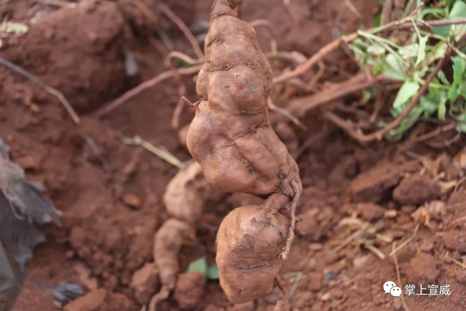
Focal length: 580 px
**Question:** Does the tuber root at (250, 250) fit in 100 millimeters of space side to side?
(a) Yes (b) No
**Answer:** (a)

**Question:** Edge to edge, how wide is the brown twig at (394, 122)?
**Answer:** 0.7 centimeters

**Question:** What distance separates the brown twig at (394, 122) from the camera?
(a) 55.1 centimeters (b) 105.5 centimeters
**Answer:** (a)

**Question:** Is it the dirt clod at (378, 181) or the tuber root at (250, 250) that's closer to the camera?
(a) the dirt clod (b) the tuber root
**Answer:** (b)

